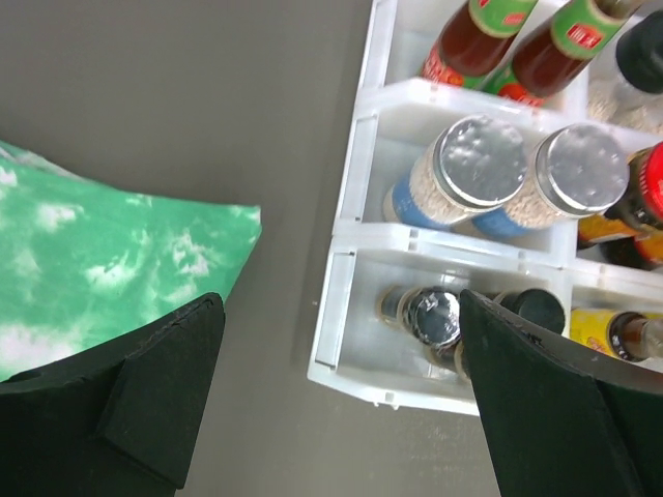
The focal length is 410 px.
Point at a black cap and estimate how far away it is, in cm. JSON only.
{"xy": [537, 305], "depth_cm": 27.8}
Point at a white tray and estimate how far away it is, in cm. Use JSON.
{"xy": [363, 357], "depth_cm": 36.3}
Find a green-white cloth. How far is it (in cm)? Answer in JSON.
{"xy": [99, 259], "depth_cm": 31.8}
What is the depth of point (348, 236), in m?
0.333
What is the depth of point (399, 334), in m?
0.371
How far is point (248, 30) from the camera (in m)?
0.392
